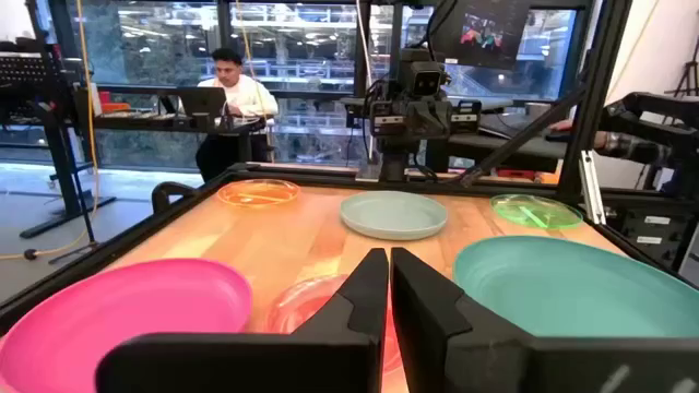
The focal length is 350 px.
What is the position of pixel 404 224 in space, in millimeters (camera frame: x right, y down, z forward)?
(86, 40, 588)

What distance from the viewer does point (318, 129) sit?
3.277m

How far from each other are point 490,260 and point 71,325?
46.5 cm

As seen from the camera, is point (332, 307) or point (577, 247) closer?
point (332, 307)

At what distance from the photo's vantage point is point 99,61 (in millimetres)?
3137

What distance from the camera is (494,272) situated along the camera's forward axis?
17.94 inches

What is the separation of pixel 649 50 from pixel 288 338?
3.550 metres

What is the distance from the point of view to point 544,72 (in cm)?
307.3

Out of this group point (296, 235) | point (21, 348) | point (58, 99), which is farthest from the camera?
point (58, 99)

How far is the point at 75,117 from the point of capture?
6.932ft

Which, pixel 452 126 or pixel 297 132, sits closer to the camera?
pixel 452 126

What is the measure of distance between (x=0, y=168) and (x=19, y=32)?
2.008m

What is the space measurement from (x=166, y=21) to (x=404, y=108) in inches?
130.08

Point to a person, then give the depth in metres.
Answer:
(235, 92), 2.516 metres

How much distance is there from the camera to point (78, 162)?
2.914 m

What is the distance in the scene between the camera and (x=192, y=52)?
10.200 feet

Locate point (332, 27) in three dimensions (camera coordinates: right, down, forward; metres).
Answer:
(-0.172, -1.480, 3.018)

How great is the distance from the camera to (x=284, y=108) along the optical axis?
10.594 feet
